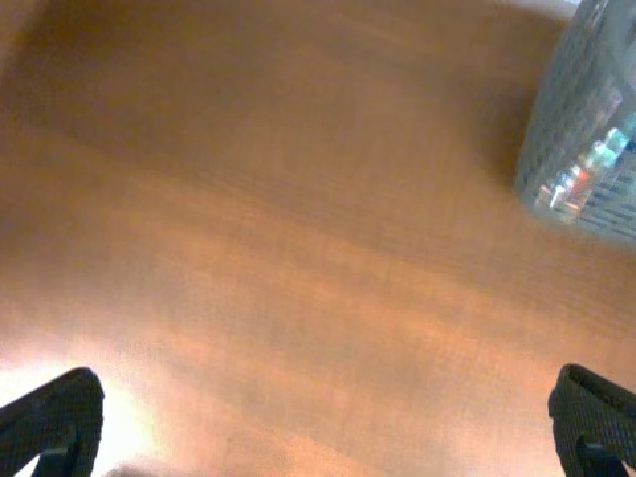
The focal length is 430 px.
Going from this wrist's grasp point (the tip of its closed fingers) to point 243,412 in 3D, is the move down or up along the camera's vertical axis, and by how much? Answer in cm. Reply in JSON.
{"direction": "down", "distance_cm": 15.7}

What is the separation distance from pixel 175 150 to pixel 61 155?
14.6 centimetres

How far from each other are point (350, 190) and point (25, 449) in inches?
19.63

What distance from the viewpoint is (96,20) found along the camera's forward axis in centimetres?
62.8

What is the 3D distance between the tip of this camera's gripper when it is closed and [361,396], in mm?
409

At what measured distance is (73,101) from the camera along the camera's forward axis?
59.2cm

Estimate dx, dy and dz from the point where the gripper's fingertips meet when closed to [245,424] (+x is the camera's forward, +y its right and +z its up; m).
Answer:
(0.378, -0.083, -0.169)

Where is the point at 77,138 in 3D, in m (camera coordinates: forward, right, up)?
(0.576, -0.313, 0.130)

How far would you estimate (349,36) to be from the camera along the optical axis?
1.995 feet

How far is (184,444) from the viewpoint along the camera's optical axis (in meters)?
0.470

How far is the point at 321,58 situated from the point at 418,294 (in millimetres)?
349

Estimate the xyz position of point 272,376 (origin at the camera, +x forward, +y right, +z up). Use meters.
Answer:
(0.486, -0.051, -0.155)

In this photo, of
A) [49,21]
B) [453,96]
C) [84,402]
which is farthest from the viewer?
[49,21]

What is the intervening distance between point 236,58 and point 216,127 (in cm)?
11.0

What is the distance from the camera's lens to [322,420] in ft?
1.545

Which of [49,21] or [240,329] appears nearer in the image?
[240,329]

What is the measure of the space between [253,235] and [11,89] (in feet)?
1.287

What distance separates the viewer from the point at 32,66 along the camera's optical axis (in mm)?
609

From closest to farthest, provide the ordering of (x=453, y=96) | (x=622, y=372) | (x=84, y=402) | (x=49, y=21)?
(x=84, y=402), (x=622, y=372), (x=453, y=96), (x=49, y=21)

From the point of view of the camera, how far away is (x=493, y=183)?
54.0 cm

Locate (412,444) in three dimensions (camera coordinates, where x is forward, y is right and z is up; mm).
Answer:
(460, 103, -224)

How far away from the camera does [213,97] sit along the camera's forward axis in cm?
58.7

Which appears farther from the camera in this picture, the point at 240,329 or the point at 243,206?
the point at 243,206

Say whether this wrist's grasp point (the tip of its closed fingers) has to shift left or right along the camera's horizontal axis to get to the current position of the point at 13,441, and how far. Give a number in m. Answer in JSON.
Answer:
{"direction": "left", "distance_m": 0.047}

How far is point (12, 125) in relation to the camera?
585 mm

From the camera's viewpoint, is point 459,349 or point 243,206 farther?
point 243,206

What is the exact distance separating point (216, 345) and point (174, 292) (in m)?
0.081
